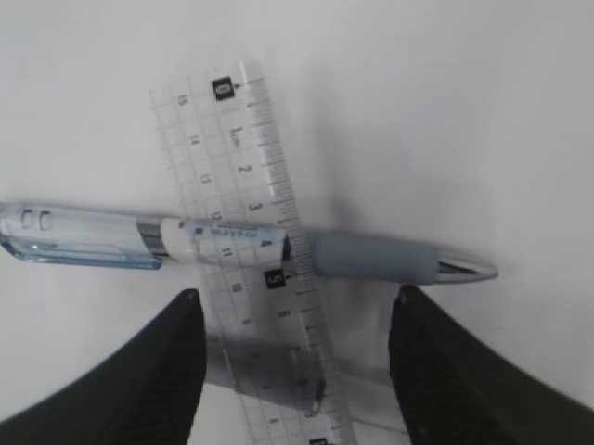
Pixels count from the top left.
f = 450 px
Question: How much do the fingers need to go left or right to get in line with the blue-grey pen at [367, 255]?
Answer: Right: 1.9 centimeters

